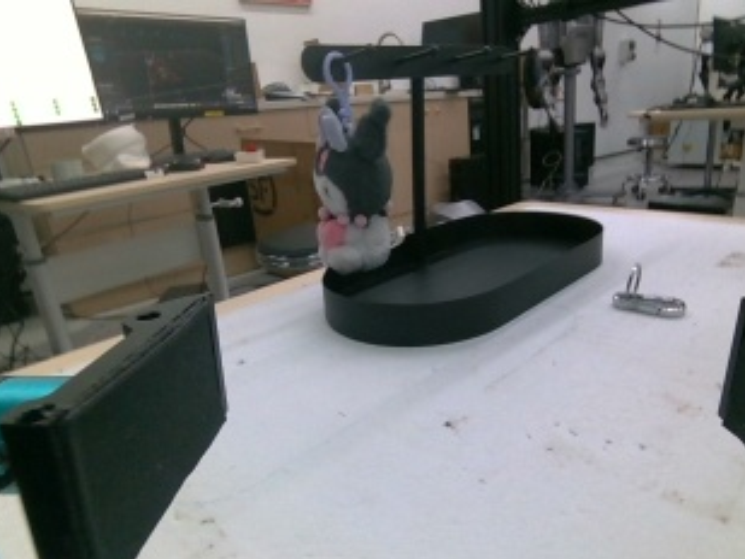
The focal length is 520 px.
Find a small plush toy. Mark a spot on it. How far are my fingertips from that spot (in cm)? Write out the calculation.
Where the fingertips would meet: pixel (468, 317), depth ≈ 11.2 cm
Small plush toy: pixel (350, 167), depth ≈ 37.2 cm
Ahead = object depth - fingertip depth = 37.2 - 11.2 = 26.0 cm
Right of the fingertips ≈ -5.8 cm
Down from the fingertips ≈ -9.2 cm
Straight-line distance = sqrt(ahead^2 + right^2 + down^2) = sqrt(26.0^2 + (-5.8)^2 + (-9.2)^2) = 28.2 cm
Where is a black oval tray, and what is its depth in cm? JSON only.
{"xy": [471, 271], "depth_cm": 47.6}
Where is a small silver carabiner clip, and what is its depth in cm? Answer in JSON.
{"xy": [659, 307], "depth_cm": 36.0}
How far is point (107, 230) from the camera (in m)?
2.20
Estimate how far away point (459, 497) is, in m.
0.21
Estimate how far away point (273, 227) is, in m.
2.38
